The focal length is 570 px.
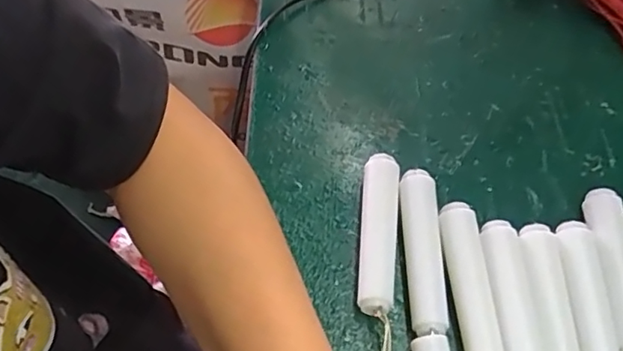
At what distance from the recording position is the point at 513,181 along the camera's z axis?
0.331 metres

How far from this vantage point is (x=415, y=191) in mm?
311

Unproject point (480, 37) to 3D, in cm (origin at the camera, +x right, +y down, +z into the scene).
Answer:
(12.0, -9.8, 40.5)

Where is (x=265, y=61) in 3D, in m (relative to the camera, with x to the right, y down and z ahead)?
(-0.032, -0.079, 0.395)

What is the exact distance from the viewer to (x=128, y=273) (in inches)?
19.15

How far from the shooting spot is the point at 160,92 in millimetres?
287

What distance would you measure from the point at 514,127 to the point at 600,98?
6.2cm

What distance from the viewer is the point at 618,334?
0.860ft

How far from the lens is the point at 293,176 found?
13.15 inches

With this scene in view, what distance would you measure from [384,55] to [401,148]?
87 mm

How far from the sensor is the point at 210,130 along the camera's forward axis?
0.290 m

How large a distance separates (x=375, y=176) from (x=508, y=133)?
9.6 centimetres

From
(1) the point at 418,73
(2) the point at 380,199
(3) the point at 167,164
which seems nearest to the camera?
(3) the point at 167,164

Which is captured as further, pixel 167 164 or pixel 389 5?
pixel 389 5

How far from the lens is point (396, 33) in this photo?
1.376ft

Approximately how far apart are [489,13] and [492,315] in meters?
0.245

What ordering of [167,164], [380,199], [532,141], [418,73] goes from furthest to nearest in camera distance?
1. [418,73]
2. [532,141]
3. [380,199]
4. [167,164]

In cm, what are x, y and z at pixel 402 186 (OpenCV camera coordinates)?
(5.0, 0.6, 31.4)

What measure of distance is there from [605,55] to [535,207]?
0.469ft

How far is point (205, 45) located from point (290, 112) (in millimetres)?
376

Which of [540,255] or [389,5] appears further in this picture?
[389,5]

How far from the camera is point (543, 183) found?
12.98 inches

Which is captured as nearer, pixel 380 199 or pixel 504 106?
pixel 380 199
